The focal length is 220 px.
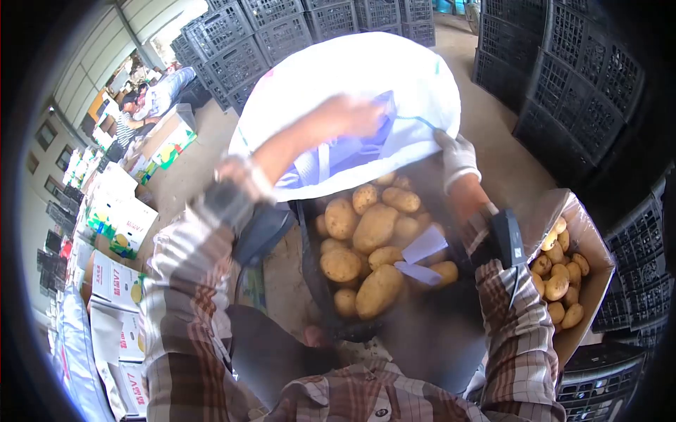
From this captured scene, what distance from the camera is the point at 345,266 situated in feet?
1.586

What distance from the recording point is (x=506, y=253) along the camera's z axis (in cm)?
20.3

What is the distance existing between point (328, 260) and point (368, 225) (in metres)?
0.130

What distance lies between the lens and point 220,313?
184 mm

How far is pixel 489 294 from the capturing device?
0.240m

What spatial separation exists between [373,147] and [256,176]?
34.5 cm

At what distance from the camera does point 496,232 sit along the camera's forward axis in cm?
22.2

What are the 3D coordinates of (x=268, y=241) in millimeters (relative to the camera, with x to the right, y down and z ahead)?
(-78, 17, 196)

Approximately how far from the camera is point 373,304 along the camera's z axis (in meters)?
0.438

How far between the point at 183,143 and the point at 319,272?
5.926 feet

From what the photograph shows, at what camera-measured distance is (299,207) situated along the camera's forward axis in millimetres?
571

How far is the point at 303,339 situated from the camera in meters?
0.668

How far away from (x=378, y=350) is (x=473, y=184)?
0.627 m

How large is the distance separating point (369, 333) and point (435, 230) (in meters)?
0.278

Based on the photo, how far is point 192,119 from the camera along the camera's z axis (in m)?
1.290

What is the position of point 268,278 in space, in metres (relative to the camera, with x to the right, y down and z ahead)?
(-0.339, 0.227, 0.839)

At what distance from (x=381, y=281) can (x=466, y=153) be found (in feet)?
0.989

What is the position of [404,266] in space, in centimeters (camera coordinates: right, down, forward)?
(12.0, 9.3, 46.0)
